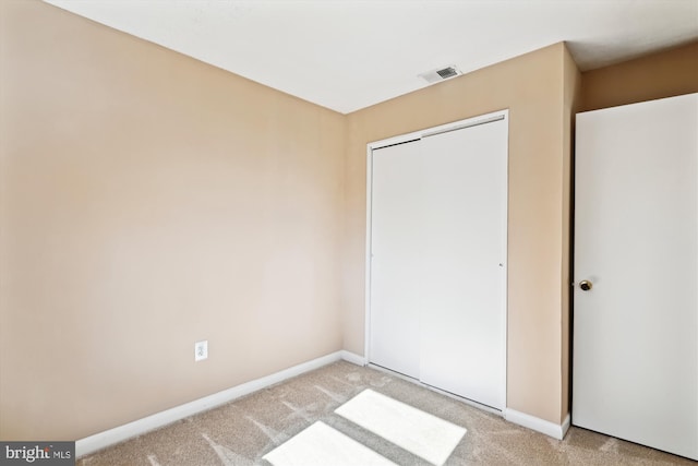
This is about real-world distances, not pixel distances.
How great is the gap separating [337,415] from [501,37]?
8.74ft

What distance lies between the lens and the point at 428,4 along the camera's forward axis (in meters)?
1.77

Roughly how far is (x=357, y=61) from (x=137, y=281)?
2049 mm

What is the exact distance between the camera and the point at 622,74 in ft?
7.87

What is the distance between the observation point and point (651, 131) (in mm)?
2027

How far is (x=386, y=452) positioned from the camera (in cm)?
193

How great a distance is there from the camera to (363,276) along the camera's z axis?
3.27 meters

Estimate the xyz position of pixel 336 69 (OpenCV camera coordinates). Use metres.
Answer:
(-0.09, -1.20, 2.48)

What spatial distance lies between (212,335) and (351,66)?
7.20 ft

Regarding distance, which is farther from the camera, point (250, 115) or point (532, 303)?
point (250, 115)

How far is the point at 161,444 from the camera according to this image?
1979 millimetres

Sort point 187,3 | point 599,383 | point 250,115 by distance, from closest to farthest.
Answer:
point 187,3 < point 599,383 < point 250,115

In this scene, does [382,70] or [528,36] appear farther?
[382,70]

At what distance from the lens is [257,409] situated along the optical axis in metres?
2.39

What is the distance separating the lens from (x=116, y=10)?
1.83 metres

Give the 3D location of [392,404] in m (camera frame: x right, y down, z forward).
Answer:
(0.32, 1.26, 2.48)

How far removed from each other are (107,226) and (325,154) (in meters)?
1.89

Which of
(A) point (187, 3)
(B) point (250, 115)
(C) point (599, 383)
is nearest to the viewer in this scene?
(A) point (187, 3)

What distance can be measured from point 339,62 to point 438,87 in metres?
0.85

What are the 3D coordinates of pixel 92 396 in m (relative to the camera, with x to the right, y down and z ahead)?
(-1.47, 0.93, 1.92)

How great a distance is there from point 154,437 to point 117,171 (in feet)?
5.33

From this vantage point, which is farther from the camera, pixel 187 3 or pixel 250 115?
pixel 250 115

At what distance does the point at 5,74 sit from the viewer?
167 centimetres
